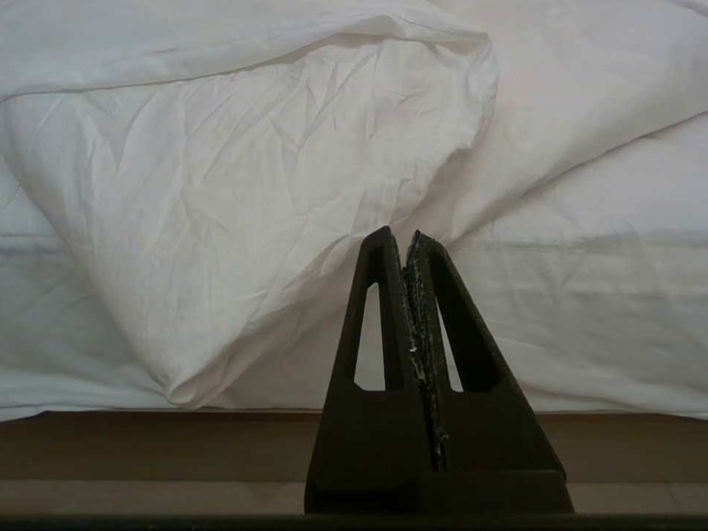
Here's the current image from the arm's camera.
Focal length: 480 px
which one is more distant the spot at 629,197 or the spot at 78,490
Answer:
I think the spot at 78,490.
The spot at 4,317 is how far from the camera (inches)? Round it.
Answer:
Somewhere near 20 inches.
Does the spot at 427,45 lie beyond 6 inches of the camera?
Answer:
yes
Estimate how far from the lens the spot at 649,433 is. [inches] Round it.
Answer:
Somewhere near 26 inches.
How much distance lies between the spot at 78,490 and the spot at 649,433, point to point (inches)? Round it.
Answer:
They're about 35 inches apart.
